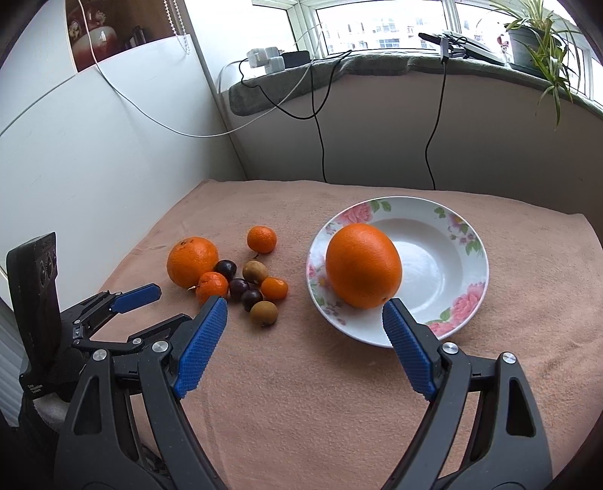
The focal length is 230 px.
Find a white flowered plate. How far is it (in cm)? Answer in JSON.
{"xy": [443, 254], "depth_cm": 21.2}
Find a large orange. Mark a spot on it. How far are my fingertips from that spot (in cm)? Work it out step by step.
Where the fingertips would meet: at (304, 301), depth ≈ 12.9 cm
Large orange: at (363, 264), depth ≈ 16.9 cm
Ahead = object depth - fingertip depth = 16.9 - 12.9 = 4.0 cm
Right of the fingertips ≈ 4.4 cm
Down from the fingertips ≈ -1.7 cm
Total distance = sqrt(ahead^2 + right^2 + down^2) = sqrt(4.0^2 + 4.4^2 + (-1.7)^2) = 6.2 cm
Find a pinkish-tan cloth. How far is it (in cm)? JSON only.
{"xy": [294, 405], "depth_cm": 15.3}
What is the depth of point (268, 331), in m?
0.214
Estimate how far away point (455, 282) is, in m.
0.182
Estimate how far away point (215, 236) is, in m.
0.353
